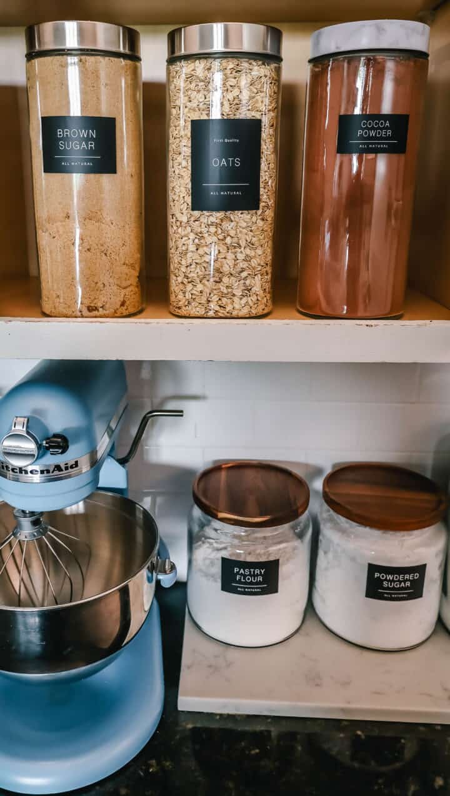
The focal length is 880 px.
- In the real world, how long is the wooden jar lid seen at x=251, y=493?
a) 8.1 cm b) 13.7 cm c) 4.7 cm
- b) 13.7 cm
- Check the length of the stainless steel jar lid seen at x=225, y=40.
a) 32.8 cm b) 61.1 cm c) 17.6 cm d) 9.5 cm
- d) 9.5 cm
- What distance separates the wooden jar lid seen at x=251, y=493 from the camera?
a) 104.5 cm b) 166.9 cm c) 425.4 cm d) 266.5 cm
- a) 104.5 cm
